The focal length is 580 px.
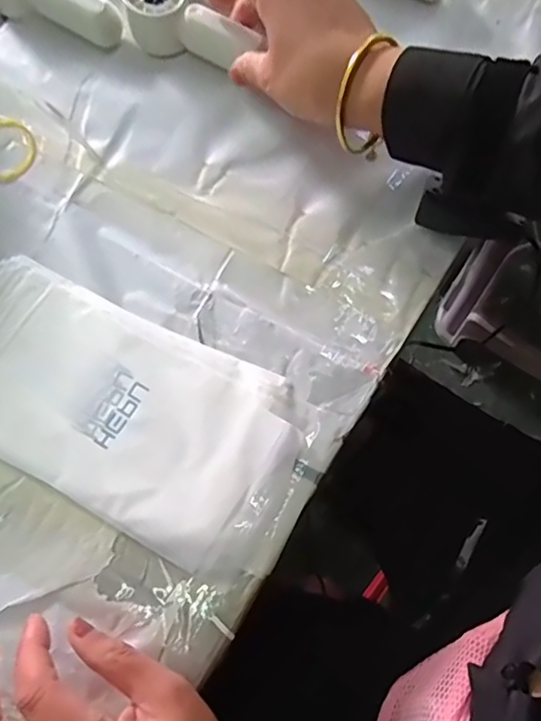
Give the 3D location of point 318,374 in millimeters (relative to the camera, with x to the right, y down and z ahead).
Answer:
(33, 10, 384)

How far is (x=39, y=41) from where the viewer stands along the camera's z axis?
506 mm

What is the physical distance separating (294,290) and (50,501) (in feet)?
0.688

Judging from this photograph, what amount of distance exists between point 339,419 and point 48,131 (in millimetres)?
300

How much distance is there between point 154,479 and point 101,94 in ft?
0.957

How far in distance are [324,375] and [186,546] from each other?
140 millimetres

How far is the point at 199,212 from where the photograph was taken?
441 millimetres

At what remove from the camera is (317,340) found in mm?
394

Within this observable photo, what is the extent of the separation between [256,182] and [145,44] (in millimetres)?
138

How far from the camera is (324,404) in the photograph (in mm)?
377

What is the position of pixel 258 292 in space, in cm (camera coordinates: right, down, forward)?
(-0.6, -4.4, 41.3)

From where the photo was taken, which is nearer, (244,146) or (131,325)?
(131,325)

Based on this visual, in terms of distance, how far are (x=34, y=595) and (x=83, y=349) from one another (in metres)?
0.157

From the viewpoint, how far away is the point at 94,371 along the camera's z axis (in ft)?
1.306

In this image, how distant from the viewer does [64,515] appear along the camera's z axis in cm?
36.9

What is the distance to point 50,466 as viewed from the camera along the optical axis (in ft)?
1.241

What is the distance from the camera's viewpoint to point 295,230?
0.428 metres

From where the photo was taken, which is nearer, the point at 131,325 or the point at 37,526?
the point at 37,526

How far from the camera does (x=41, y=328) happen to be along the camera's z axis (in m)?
0.411

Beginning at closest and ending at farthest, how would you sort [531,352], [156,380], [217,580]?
[217,580]
[156,380]
[531,352]

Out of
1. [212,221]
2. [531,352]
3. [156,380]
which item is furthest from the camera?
[531,352]

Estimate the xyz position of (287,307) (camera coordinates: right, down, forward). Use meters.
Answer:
(0.013, -0.035, 0.408)

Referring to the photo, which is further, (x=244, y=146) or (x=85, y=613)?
(x=244, y=146)
